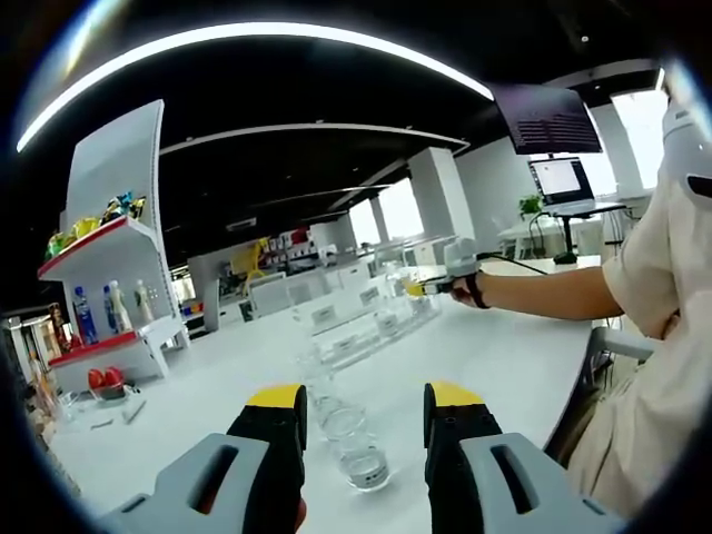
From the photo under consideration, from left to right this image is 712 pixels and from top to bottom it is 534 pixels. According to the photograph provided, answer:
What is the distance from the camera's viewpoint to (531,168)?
766mm

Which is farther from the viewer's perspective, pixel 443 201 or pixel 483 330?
pixel 443 201

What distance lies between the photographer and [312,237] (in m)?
5.416

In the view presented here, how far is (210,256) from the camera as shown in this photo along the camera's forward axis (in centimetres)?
485.4

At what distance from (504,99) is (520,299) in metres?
0.877

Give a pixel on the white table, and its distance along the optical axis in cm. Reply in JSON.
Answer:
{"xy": [501, 356], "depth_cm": 30.3}

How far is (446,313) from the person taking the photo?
558 mm

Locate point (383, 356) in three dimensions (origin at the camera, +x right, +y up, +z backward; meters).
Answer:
(0.038, -0.164, -0.431)

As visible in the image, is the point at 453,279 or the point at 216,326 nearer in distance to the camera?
the point at 453,279

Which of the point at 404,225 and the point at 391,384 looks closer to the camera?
the point at 391,384

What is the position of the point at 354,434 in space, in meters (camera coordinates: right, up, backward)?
(-0.007, -0.122, -0.146)

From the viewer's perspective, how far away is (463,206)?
174.04 inches

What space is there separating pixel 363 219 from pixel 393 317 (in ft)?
16.512

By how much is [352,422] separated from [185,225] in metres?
5.745

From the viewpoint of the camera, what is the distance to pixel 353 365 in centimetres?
42.4

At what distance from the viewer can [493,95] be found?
0.659 metres

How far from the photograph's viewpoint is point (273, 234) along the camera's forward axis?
5.269m

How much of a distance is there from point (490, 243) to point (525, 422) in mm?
5591
